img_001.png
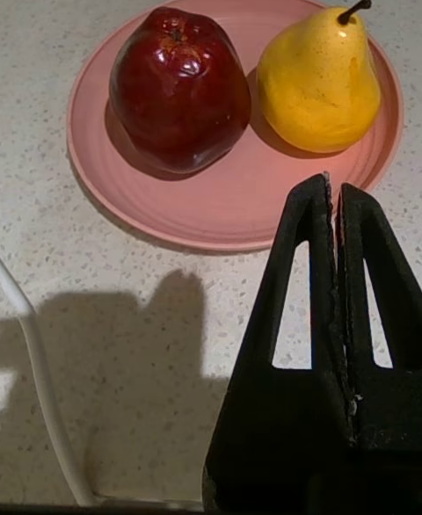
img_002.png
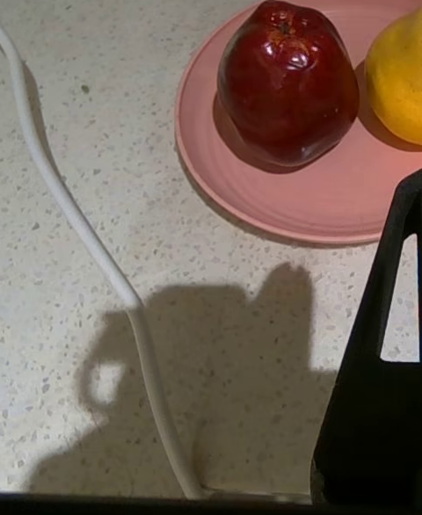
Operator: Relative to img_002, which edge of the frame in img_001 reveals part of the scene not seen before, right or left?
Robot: right
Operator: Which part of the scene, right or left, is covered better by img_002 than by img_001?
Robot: left
